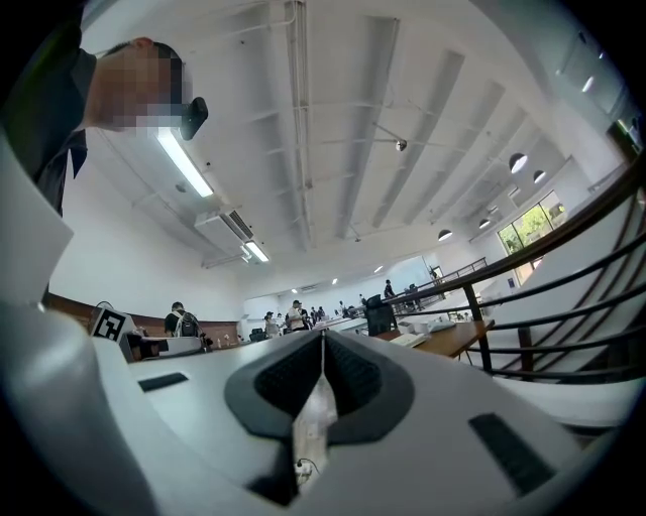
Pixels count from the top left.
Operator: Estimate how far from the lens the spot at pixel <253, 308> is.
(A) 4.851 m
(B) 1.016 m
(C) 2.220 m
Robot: (A)
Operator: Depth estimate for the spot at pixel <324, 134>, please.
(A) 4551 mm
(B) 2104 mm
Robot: (B)
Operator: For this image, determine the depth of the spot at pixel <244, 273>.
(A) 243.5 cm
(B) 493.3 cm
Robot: (B)
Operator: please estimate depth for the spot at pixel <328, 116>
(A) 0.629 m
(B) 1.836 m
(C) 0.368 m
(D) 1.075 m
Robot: (B)
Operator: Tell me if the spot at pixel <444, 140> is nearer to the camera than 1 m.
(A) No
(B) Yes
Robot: (A)
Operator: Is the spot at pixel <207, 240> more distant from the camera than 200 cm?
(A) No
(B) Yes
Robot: (B)
